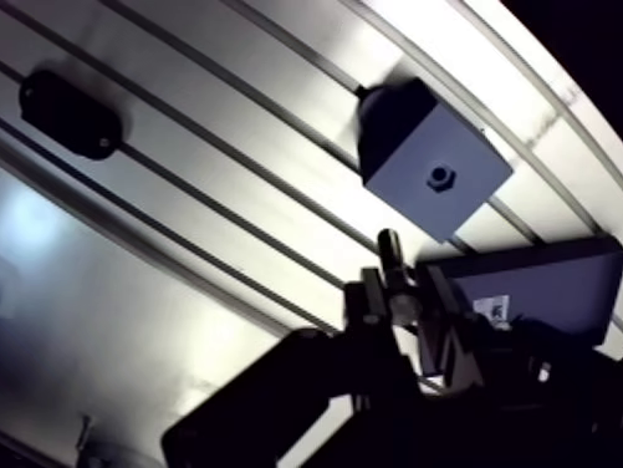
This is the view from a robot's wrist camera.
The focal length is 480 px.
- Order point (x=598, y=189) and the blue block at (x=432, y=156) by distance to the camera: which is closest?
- The blue block at (x=432, y=156).
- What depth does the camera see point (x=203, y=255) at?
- Around 43.3 cm.
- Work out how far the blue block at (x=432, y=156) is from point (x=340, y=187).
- Around 10.7 cm.
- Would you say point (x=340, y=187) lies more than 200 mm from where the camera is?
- Yes.
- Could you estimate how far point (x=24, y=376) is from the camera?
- Around 52.5 cm.
